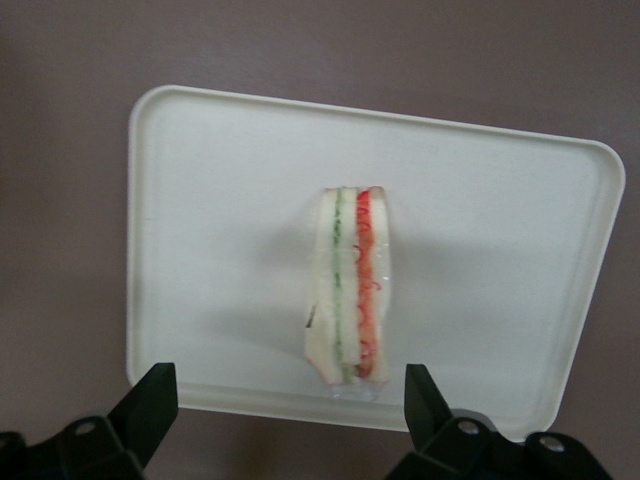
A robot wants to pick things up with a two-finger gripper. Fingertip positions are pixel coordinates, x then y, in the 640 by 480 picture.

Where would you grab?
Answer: [[298, 281], [395, 288]]

